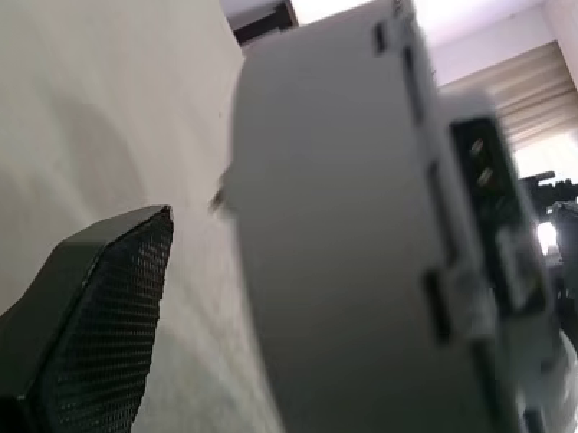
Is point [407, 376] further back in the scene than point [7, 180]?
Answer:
No.
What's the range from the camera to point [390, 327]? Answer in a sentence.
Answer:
Point [390, 327] sits about 76 mm away.
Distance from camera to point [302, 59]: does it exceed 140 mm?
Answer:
No.
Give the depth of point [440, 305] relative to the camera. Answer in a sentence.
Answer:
Its depth is about 75 mm.
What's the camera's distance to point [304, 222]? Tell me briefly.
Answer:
Looks like 81 mm.
